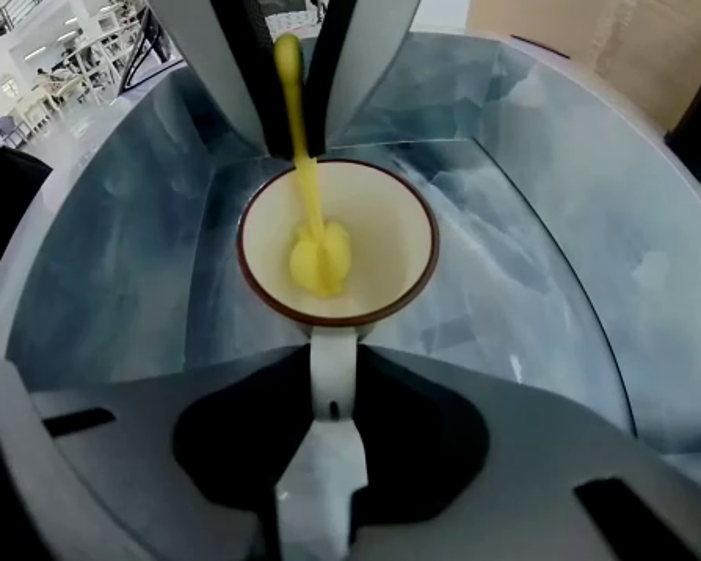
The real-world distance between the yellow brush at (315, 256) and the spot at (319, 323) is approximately 1.5 inches.
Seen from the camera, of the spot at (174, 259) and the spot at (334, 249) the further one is the spot at (174, 259).
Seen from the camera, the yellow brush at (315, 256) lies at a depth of 4.7 inches.
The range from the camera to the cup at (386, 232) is 4.5 inches.
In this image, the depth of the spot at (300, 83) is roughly 2.3 inches.
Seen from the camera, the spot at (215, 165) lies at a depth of 9.0 inches.
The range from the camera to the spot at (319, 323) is 3.7 inches.
